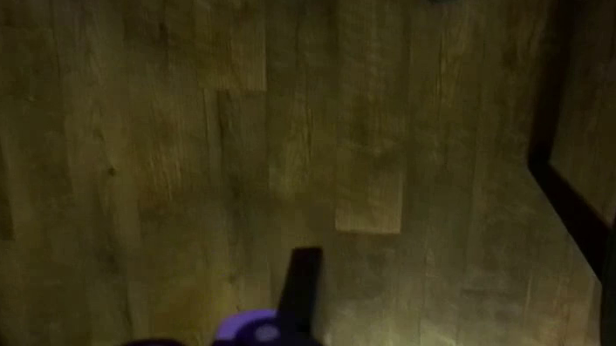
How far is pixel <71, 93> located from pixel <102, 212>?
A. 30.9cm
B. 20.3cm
A

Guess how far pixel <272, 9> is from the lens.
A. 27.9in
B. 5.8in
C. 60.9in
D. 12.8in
C

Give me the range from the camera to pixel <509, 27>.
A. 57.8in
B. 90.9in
A

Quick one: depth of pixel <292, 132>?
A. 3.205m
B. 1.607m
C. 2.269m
B

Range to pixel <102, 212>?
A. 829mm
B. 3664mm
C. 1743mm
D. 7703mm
C

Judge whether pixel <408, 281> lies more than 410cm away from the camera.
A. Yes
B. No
B

